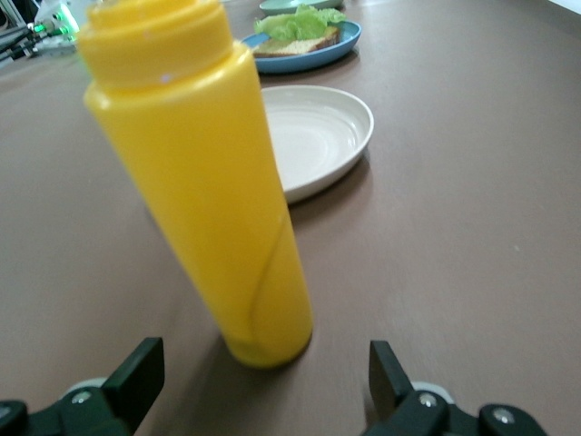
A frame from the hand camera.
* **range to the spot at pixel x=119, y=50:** 76mm
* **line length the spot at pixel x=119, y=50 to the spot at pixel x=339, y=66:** 449mm
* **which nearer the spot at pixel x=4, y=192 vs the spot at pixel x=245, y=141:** the spot at pixel x=245, y=141
